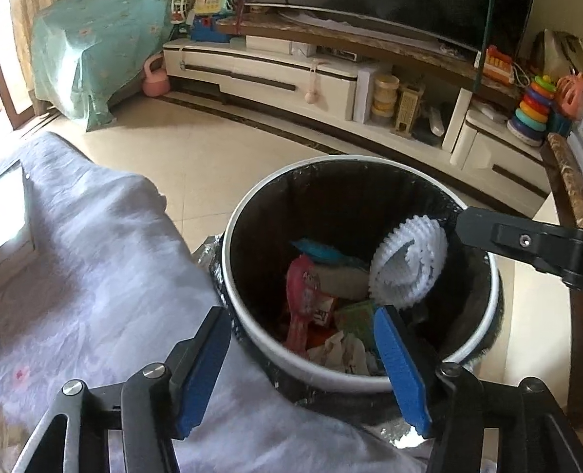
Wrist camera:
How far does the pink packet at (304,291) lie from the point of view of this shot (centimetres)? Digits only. 23.4
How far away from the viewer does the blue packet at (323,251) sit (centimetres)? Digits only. 28.3
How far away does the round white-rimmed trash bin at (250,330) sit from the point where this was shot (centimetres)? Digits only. 16.4
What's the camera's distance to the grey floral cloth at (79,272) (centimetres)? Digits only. 19.4
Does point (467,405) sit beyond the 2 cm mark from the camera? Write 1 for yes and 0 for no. 1
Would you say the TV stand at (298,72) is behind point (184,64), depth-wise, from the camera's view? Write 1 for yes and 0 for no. 0
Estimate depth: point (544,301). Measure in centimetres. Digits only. 45.0
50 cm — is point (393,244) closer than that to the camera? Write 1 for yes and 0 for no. 1
